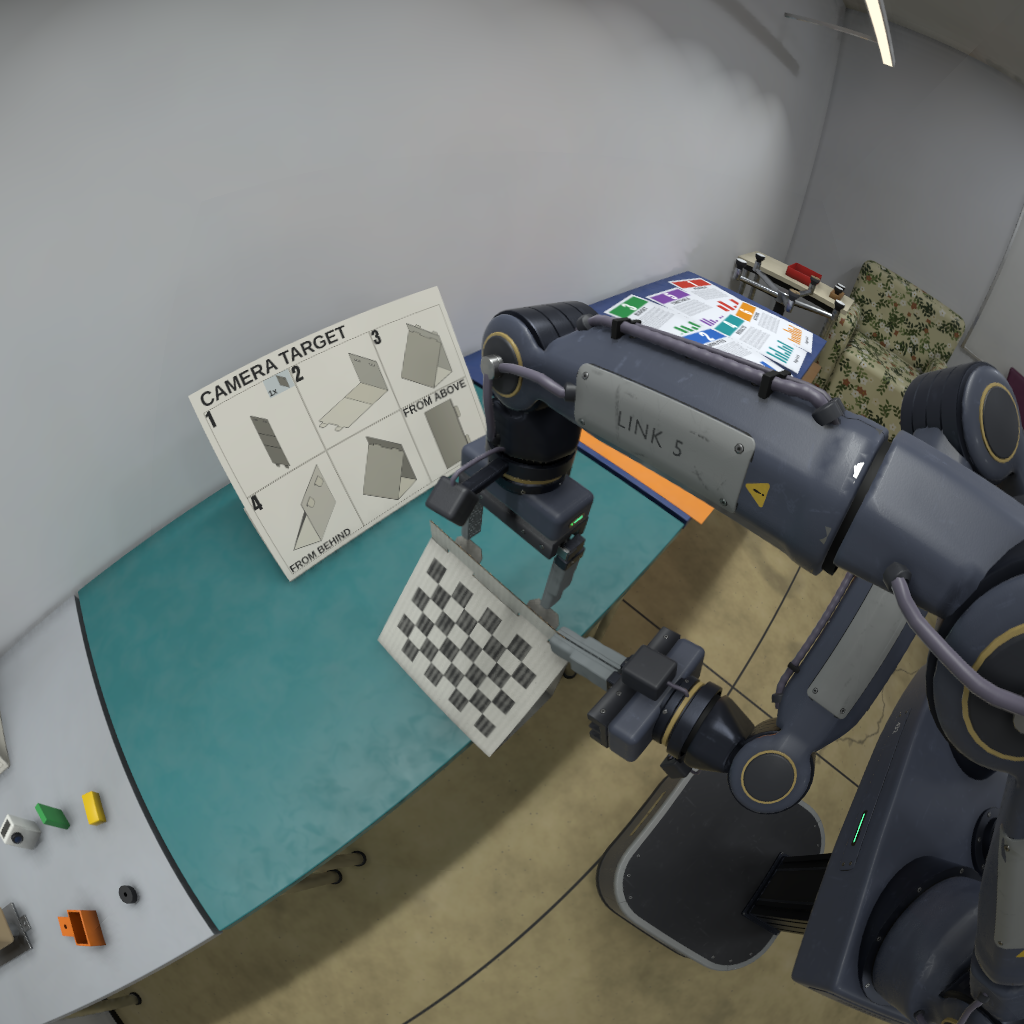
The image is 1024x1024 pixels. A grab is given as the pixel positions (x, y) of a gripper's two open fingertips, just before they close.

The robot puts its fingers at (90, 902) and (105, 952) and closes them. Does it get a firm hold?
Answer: Yes

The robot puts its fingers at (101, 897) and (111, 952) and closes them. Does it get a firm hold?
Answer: No

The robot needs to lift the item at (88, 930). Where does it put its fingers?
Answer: [[91, 902], [104, 953]]

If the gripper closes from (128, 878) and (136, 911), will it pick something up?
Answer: Yes

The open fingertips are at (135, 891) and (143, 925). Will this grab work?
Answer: No

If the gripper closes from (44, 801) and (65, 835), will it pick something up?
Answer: Yes

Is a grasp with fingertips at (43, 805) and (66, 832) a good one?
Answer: Yes

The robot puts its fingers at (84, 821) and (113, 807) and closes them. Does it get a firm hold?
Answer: Yes

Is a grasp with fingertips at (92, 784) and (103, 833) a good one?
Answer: Yes

